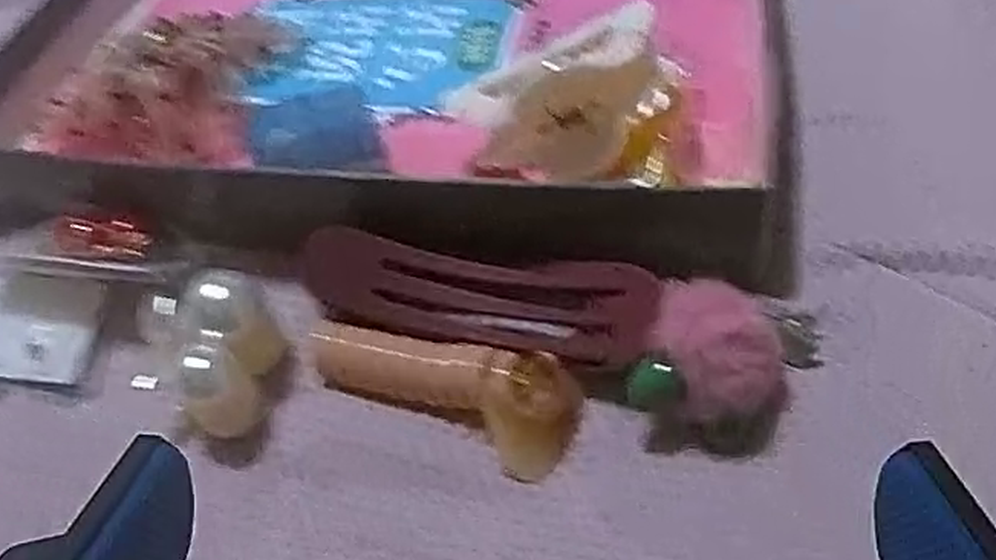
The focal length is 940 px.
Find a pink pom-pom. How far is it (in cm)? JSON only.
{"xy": [715, 332], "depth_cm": 23.3}
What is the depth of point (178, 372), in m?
0.243
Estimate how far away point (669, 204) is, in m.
0.264
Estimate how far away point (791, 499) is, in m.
0.227
